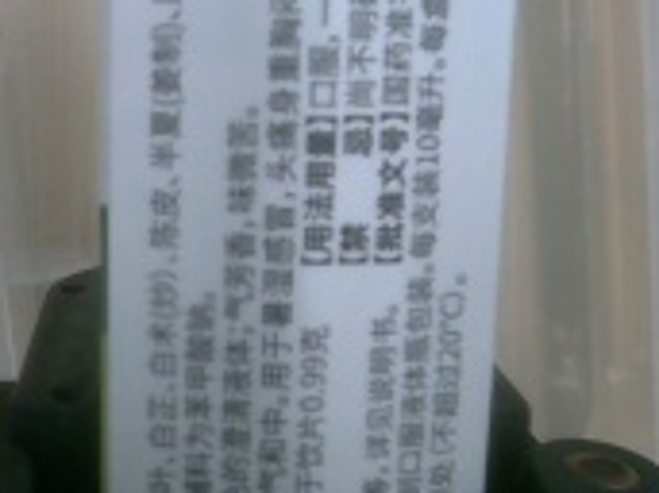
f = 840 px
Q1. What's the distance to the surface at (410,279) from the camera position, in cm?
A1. 7.2

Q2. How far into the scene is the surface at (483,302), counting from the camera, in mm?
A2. 75

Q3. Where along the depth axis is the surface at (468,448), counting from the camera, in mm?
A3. 76

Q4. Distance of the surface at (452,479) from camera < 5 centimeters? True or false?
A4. False

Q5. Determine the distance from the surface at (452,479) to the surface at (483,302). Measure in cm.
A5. 1.6

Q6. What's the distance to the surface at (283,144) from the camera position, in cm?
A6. 6.7

